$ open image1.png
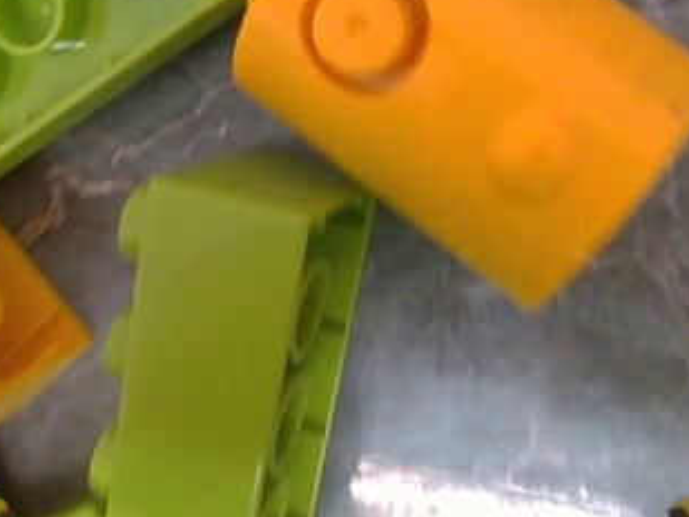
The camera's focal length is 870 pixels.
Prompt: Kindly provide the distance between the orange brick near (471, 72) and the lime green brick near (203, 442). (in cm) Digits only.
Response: 5.1

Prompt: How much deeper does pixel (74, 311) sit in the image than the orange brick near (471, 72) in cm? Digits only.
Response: 5.5

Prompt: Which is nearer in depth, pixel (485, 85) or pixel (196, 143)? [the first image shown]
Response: pixel (485, 85)

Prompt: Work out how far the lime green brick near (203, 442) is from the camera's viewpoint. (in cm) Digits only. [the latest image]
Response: 10.1

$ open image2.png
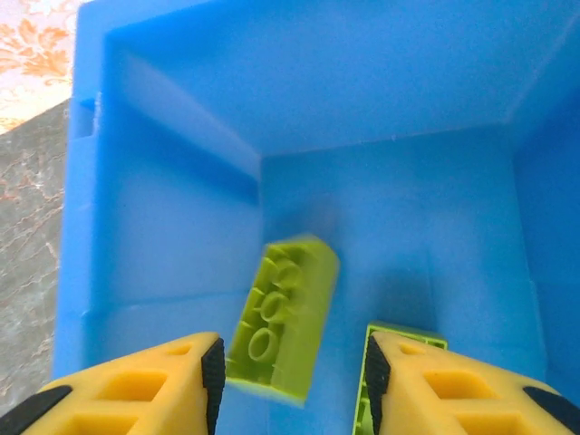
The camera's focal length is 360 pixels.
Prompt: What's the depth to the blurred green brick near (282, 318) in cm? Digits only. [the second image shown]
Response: 13.8

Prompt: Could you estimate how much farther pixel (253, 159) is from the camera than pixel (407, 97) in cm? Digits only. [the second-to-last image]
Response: 3.0

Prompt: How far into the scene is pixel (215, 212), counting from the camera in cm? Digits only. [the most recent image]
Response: 15.1

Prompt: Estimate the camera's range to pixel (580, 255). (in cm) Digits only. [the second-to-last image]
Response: 8.7

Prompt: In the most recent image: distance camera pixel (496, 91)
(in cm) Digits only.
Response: 14.0

